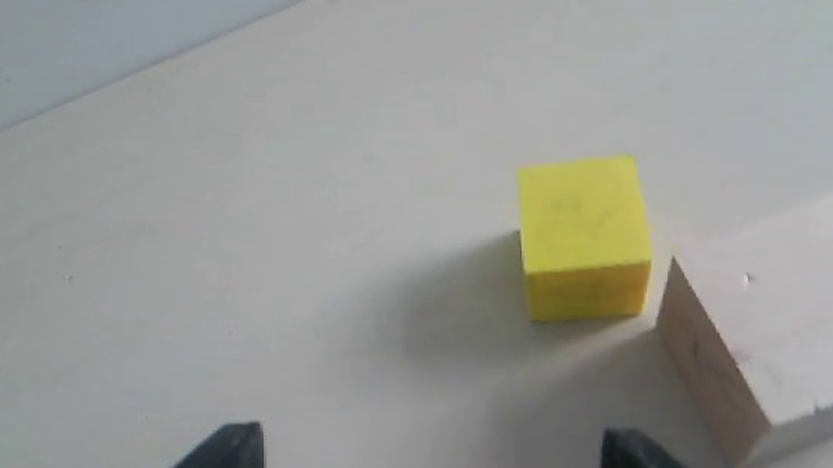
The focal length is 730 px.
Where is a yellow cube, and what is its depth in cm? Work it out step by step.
Location: (584, 219)
Edge pixels: (579, 161), (592, 317)
Size in the image = √((592 - 579)² + (317 - 161)²) = 157 px
Real size ≈ 8.2 cm
Depth = focal length × real size / size in the image = 730 × 8.2 / 157 = 38.1 cm
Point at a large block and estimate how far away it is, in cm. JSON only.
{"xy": [786, 310], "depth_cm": 30.1}
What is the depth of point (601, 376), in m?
0.383
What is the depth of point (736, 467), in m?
0.343
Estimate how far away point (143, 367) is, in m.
0.432
